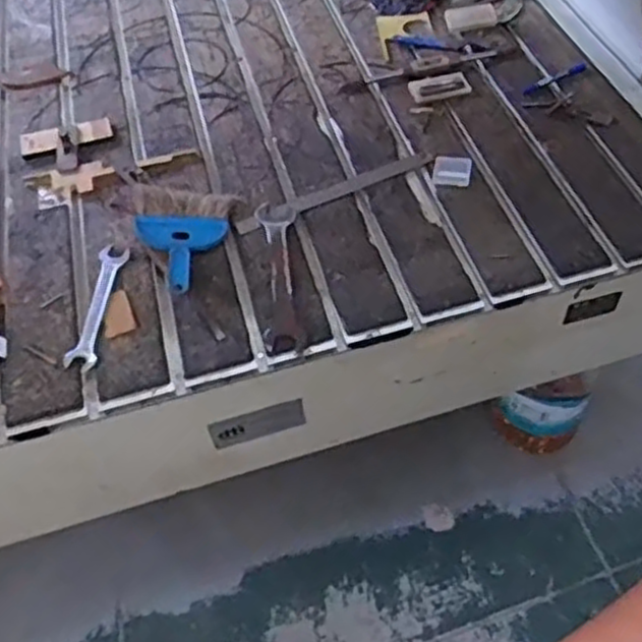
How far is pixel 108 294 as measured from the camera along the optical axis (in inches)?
39.06

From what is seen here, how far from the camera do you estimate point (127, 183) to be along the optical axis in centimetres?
110.9

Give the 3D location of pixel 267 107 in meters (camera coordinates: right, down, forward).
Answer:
(-0.089, -0.355, 1.208)

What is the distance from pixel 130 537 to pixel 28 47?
0.932 meters

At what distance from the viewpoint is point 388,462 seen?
1.556 meters

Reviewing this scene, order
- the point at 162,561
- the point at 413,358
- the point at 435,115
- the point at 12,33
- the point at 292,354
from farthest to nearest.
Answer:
the point at 162,561 → the point at 12,33 → the point at 435,115 → the point at 413,358 → the point at 292,354

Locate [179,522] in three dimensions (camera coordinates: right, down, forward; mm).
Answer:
(-265, 379, 1510)

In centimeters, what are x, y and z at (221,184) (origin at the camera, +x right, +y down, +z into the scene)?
(-14.9, -20.7, 112.0)

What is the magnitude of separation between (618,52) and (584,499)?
2.987 feet

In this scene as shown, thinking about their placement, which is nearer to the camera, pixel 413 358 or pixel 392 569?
pixel 413 358

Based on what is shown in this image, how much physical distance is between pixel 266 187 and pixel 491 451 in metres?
0.814

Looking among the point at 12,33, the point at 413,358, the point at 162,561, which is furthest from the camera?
the point at 162,561

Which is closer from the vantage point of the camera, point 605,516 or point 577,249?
point 577,249

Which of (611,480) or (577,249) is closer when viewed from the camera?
(577,249)

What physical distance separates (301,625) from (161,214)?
0.865m

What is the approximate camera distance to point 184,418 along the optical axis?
3.470ft

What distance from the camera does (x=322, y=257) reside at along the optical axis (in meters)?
1.015

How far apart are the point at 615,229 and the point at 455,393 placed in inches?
13.46

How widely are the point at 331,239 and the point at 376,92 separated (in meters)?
0.337

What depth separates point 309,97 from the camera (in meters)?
1.217

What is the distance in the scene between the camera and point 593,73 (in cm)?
122.1

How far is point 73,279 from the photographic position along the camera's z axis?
1018mm

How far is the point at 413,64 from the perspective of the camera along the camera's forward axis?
1.254m
